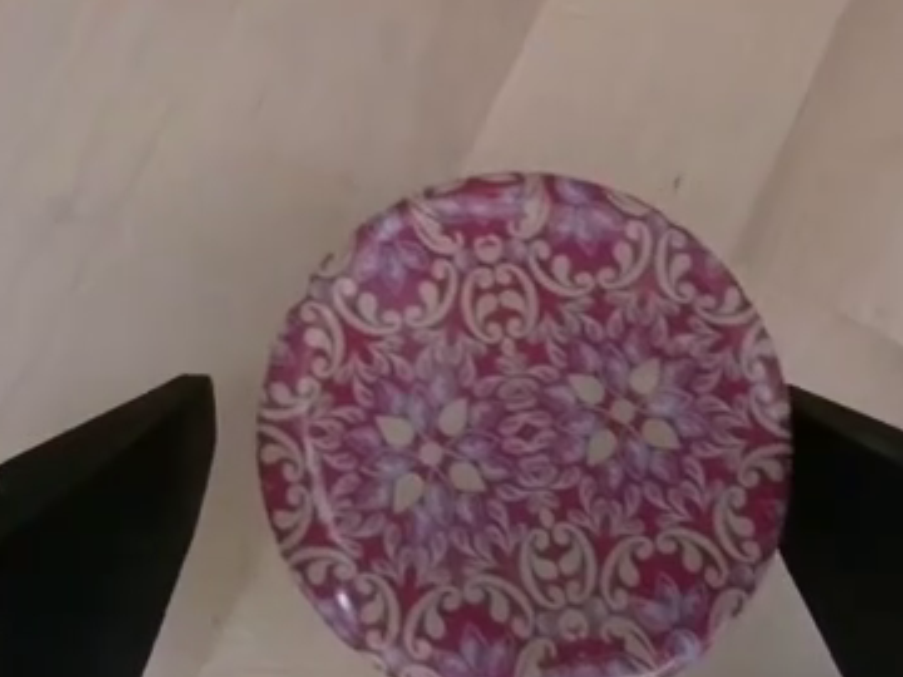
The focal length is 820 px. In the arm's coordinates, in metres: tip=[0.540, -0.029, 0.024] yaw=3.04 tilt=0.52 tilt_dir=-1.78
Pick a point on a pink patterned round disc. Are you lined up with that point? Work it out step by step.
Pink patterned round disc: at (525, 409)
Where the gripper would land: (476, 413)
Offset right in the image: about 0.001 m
Offset up in the image: about 0.000 m
Image right, in the arm's axes = (cos(yaw), sin(yaw)) = (cos(3.04), sin(3.04)) = (-0.995, 0.101)
Image up, in the arm's axes = (-sin(yaw), cos(yaw)) = (-0.101, -0.995)
Move = offset right * image right + offset up * image up = 0.001 * (-0.995, 0.101) + 0.000 * (-0.101, -0.995) = (-0.001, 0.000) m
Goal = tip + move = (0.540, -0.029) + (-0.001, 0.000) = (0.539, -0.029) m
Distance to move = sqrt((-0.001)^2 + 0.000^2) = 0.001 m
Lined up (within 0.02 m)? 0.001 < 0.02, so yes
